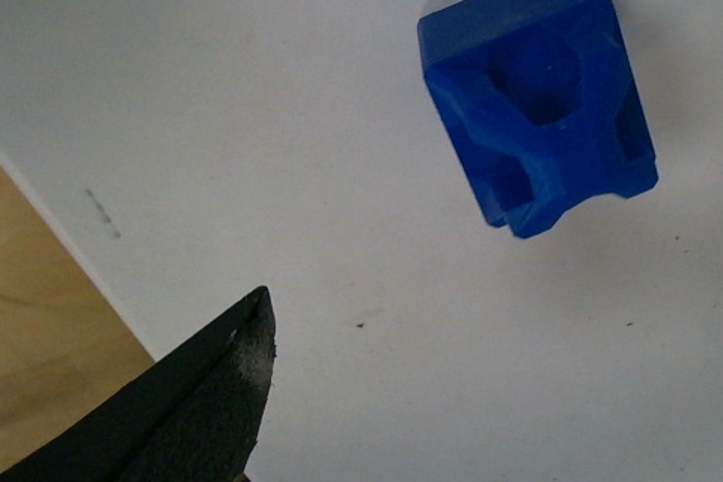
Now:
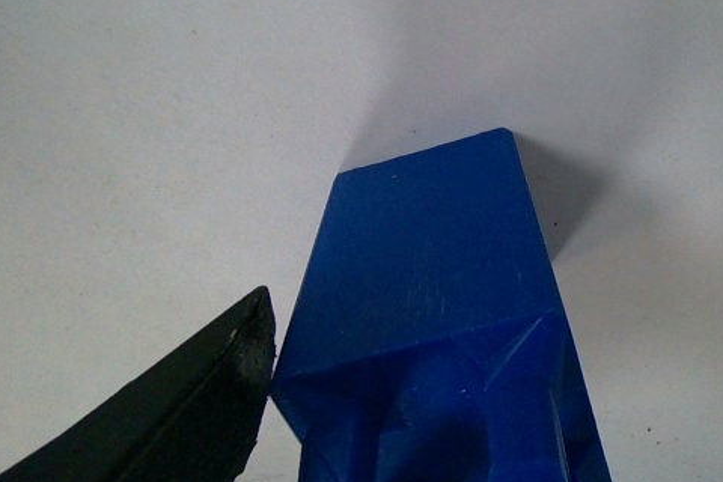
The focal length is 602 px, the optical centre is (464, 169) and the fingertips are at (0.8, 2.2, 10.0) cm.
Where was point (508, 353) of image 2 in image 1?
[577, 24]
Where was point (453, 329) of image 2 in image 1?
[540, 17]
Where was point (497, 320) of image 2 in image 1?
[567, 6]
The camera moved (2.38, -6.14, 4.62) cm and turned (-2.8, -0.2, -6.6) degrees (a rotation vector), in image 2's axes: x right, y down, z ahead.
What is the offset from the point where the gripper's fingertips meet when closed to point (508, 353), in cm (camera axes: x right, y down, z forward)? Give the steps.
Same point in image 1: (577, 24)
Lens distortion: small
Without the rotation = (577, 24) rotated by (2.8, 0.2, 6.6) degrees = (598, 7)
Parallax in y = 7 - 353 = -346 px
Pixels from centre = 7 - 169 = -162 px
Depth = (focal length * move down - pixels from centre * move ahead) / parallax = (602 * (-6.14) - (-162) * 4.62) / (-346) = (-3696.28 - (-748.44)) / (-346) = -2947.84 / (-346) = 8.5 cm
Right of the camera = (x - centre x) * depth / focal length = (508 - 464) * 8.5 / 602 = 0.6 cm
Down from the camera = (y - centre y) * depth / focal length = (353 - 169) * 8.5 / 602 = 2.6 cm
Offset = (right, down, depth) - fingertips = (0.6, 2.6, 8.5) - (0.8, 2.2, 10.0) = (-0.2, 0.4, -1.5) cm
Between the fingers? yes
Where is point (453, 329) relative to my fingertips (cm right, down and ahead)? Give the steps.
Same point in image 1: (540, 17)
Lens distortion: small
Without the rotation = (540, 17) rotated by (2.8, 0.2, 6.6) degrees = (562, -5)
Parallax in y = -5 - 329 = -334 px
Pixels from centre = -5 - 169 = -174 px
Depth = (focal length * move down - pixels from centre * move ahead) / parallax = (602 * (-6.14) - (-174) * 4.62) / (-334) = (-3696.28 - (-803.88)) / (-334) = -2892.4 / (-334) = 8.7 cm
Right of the camera = (x - centre x) * depth / focal length = (453 - 464) * 8.7 / 602 = -0.2 cm
Down from the camera = (y - centre y) * depth / focal length = (329 - 169) * 8.7 / 602 = 2.3 cm
Offset = (right, down, depth) - fingertips = (-0.2, 2.3, 8.7) - (0.8, 2.2, 10.0) = (-1.0, 0.1, -1.3) cm
Between the fingers? yes
